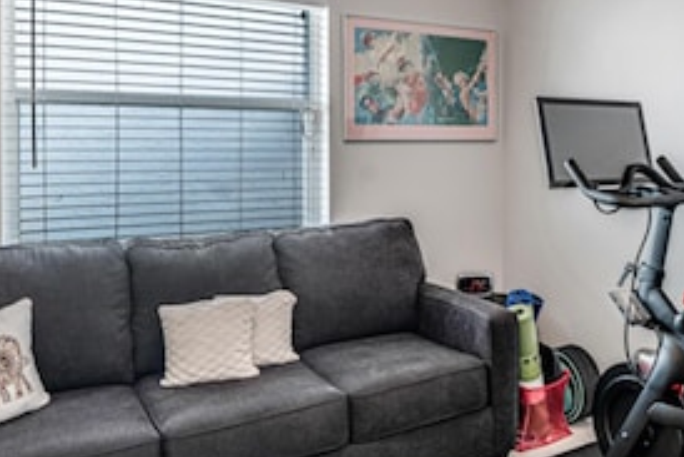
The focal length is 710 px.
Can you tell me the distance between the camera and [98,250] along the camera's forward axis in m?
3.00

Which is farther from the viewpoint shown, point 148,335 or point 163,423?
point 148,335

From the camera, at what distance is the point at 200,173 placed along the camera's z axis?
3.44m

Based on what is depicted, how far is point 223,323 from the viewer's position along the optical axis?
112 inches

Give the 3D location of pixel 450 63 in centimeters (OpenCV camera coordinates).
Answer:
(62, -93, 383)

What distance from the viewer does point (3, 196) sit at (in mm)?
3096

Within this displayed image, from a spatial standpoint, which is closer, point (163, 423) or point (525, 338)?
point (163, 423)

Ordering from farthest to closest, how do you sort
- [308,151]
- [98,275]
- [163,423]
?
[308,151] → [98,275] → [163,423]

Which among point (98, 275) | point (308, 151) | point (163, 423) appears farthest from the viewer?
point (308, 151)

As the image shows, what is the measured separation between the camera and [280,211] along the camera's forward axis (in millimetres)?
3618

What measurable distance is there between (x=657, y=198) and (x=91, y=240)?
7.45 feet

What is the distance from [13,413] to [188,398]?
52cm

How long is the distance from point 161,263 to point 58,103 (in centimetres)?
82

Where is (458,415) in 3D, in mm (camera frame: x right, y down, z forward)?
(477, 726, 2851)

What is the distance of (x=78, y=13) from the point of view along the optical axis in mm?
3129

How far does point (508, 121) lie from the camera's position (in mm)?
3997

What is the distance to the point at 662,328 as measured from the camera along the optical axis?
95.3 inches

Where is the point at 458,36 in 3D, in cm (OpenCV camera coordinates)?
(66, -109, 383)

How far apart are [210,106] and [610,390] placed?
7.13 feet

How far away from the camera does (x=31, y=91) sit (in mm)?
3102

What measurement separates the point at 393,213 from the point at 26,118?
5.69ft

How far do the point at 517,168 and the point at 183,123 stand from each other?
71.7 inches
